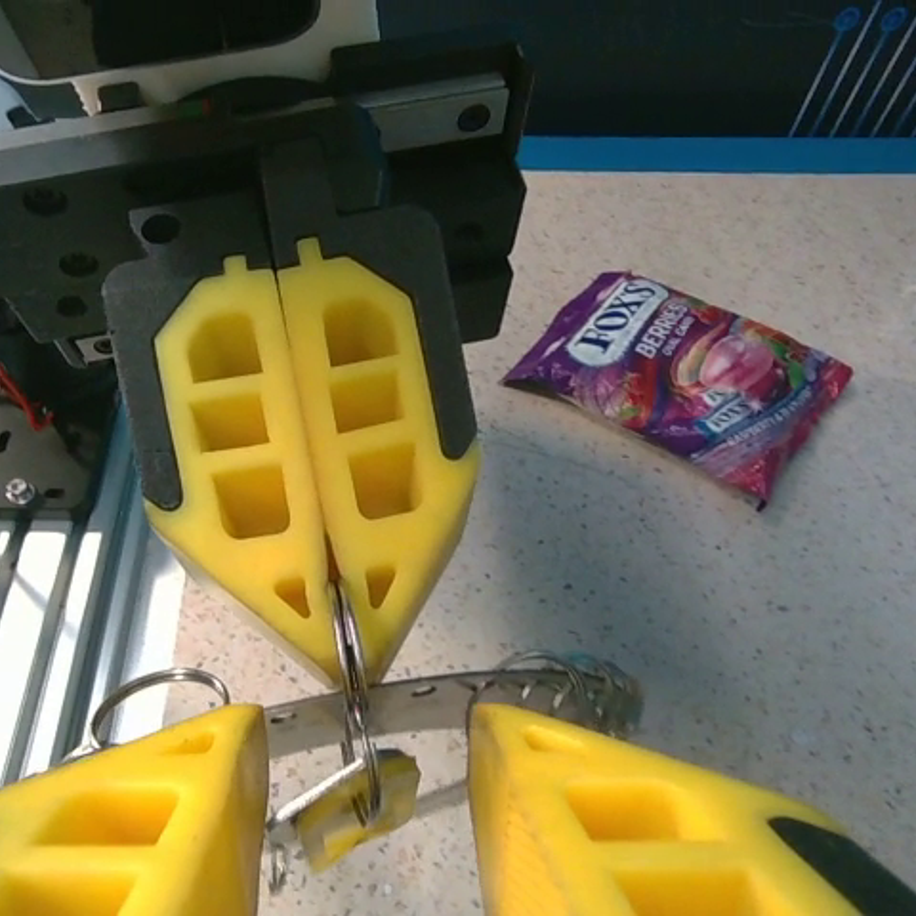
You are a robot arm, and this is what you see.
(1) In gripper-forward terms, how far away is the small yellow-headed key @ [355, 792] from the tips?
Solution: 0.9 cm
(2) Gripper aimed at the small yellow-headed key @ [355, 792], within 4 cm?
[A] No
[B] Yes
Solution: B
